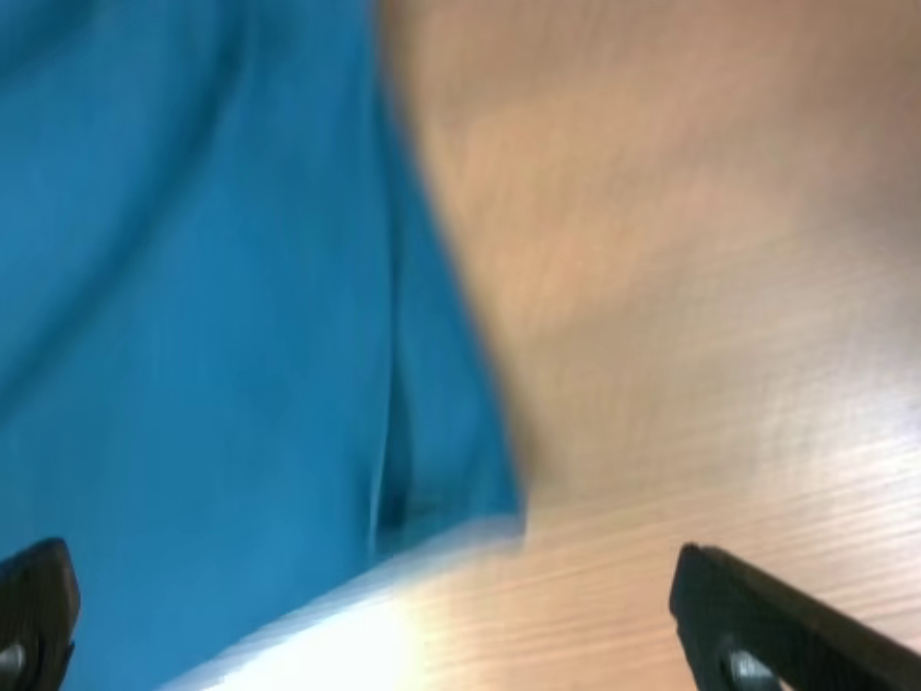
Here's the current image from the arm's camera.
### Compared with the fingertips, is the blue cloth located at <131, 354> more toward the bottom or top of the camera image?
Top

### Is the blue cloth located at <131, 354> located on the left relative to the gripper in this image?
Yes

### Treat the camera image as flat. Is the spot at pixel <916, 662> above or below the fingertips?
Below

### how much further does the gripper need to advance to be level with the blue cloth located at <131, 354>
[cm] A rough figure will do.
23 centimeters

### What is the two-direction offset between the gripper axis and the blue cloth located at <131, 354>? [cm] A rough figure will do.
Left 14 centimeters, down 7 centimeters

